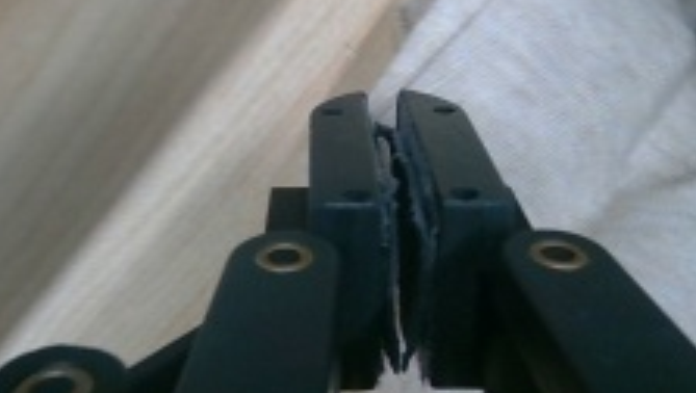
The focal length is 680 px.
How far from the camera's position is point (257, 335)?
0.202 feet

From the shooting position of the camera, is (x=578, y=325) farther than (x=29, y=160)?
No

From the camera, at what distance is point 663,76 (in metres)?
0.111

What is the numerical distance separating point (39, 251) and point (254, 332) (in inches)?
2.79

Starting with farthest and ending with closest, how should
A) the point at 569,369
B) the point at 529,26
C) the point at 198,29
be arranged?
the point at 198,29, the point at 529,26, the point at 569,369

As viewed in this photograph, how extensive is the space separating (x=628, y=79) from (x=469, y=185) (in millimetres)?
47

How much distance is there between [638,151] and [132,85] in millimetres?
89

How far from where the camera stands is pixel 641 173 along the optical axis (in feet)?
0.363

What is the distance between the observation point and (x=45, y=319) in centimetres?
11.5

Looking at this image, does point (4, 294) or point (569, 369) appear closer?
point (569, 369)

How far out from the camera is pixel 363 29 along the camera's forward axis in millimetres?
134

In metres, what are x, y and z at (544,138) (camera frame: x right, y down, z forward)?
(0.030, -0.009, 0.105)

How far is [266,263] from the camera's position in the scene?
0.071 metres

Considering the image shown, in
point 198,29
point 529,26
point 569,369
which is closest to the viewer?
point 569,369

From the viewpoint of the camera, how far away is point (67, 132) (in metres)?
0.121

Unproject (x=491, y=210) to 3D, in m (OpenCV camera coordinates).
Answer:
(0.016, 0.001, 0.075)

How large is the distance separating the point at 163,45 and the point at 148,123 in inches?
0.62

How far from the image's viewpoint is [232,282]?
2.66 inches

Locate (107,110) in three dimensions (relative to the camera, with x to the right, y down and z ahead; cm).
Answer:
(-4.4, -1.6, 12.3)

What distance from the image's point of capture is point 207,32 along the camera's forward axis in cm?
12.9

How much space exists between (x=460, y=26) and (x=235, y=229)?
53 mm
